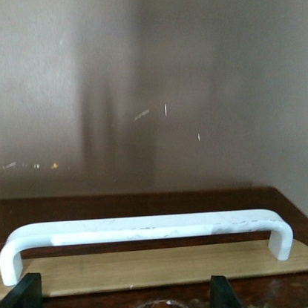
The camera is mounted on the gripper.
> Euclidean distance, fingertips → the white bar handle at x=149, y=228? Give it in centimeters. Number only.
4
